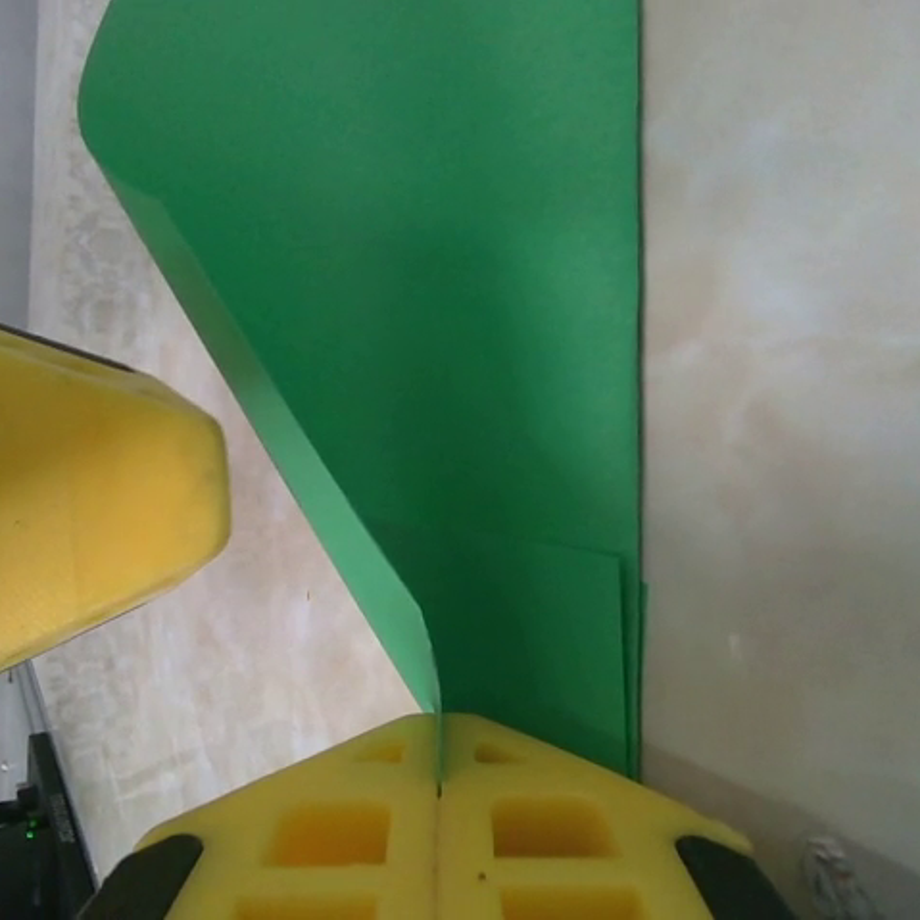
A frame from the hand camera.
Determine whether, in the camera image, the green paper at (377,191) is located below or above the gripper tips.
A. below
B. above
B
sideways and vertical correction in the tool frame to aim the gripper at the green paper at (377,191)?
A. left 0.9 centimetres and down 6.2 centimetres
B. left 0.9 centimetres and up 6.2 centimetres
B
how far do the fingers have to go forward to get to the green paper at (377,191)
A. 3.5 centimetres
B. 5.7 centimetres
A
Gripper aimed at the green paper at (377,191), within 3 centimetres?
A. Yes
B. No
B
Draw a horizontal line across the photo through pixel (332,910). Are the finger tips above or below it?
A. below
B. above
B
